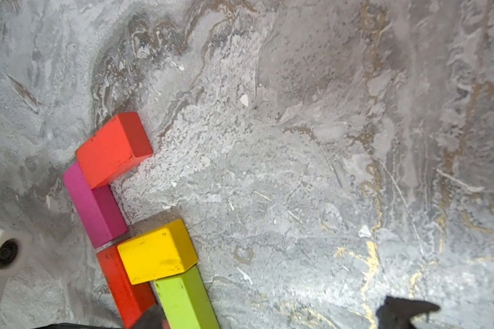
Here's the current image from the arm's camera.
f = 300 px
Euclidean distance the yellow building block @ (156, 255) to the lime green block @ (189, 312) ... 1.6 inches
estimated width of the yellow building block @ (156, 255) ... 1.2 inches
